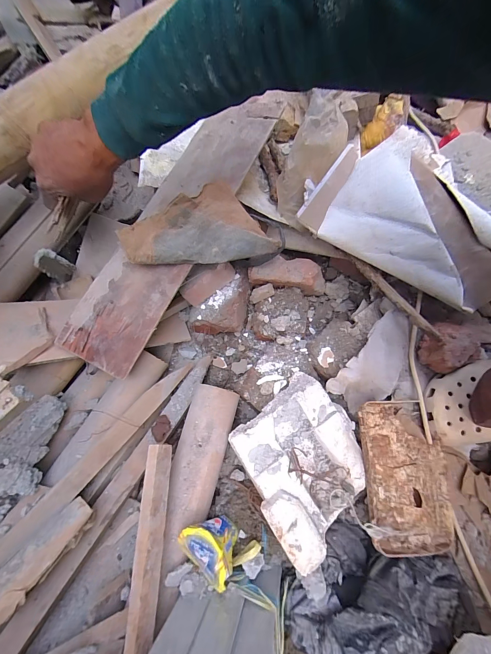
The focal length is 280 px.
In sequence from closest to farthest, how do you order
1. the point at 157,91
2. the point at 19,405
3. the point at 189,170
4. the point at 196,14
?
1. the point at 196,14
2. the point at 157,91
3. the point at 19,405
4. the point at 189,170

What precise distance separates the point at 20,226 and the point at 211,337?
0.377m

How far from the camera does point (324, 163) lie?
50.5 centimetres

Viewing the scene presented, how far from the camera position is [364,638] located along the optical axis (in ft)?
1.000

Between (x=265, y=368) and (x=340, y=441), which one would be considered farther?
(x=265, y=368)

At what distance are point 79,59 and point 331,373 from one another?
1.933 feet

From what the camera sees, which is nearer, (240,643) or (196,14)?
(196,14)

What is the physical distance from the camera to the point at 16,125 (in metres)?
0.374

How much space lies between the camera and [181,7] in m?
0.233

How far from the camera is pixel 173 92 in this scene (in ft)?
0.887

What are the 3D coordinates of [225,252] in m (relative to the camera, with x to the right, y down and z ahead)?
(-0.030, -0.115, 0.437)

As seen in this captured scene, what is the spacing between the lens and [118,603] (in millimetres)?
362

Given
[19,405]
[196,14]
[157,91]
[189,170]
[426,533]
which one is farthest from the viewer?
[189,170]

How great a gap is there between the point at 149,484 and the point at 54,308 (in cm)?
32.4

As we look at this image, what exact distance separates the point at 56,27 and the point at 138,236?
82.6 cm

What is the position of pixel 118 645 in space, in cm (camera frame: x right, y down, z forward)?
(-14.0, 35.1, 31.1)

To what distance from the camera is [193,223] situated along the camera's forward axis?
421 millimetres

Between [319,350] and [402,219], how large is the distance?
237 millimetres

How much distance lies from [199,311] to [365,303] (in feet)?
0.978

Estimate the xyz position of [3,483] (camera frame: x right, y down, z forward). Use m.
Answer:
(-0.310, 0.201, 0.362)

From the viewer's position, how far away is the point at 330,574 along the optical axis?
13.91 inches

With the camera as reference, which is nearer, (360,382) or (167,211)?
(167,211)

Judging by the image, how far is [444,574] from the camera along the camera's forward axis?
1.249 feet
